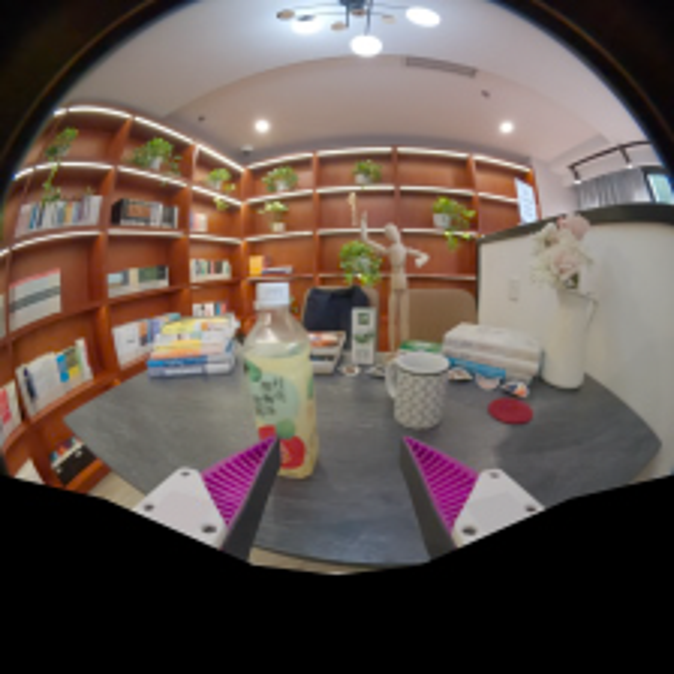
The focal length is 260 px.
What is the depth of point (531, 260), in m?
0.738
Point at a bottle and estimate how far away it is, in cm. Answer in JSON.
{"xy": [278, 362], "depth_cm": 22.7}
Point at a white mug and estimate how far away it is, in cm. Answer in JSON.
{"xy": [416, 380], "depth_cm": 34.0}
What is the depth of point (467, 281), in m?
2.413
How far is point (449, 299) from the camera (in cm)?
114.6
